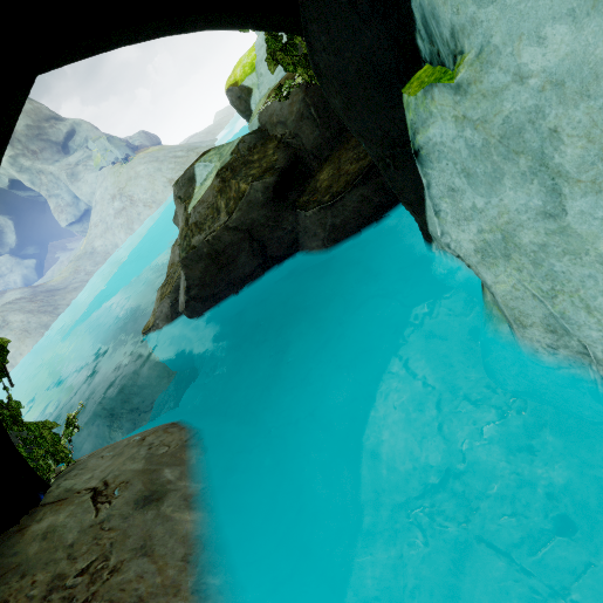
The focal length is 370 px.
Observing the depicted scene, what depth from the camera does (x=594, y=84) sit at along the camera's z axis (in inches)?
56.5

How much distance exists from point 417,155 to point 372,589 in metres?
3.13

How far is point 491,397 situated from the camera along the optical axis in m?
3.43

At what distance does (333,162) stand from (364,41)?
3226mm

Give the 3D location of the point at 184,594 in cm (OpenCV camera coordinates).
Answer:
(-99, 247, 296)

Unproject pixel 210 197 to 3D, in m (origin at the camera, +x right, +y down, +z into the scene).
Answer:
(-1.69, -1.89, 6.94)

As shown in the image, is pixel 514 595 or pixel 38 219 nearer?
pixel 514 595

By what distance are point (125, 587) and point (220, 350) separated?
4372 mm

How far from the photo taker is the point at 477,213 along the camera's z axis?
7.55 feet

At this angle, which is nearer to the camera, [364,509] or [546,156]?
[546,156]

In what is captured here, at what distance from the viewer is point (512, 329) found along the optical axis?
2838 millimetres

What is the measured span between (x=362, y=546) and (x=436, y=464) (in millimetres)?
965

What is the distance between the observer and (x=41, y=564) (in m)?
3.24

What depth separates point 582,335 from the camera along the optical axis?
7.16 ft

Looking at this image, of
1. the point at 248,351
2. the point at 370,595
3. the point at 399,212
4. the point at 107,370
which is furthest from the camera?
the point at 107,370

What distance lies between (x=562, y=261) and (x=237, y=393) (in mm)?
4579

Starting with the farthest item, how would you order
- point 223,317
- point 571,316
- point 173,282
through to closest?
point 173,282
point 223,317
point 571,316

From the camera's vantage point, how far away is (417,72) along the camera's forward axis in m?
2.59

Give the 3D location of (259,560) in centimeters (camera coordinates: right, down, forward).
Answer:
(-37, 228, 313)

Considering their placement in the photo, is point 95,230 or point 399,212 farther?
point 95,230

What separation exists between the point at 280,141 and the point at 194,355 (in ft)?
16.9

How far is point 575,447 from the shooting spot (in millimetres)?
2805

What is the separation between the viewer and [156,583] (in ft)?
9.98
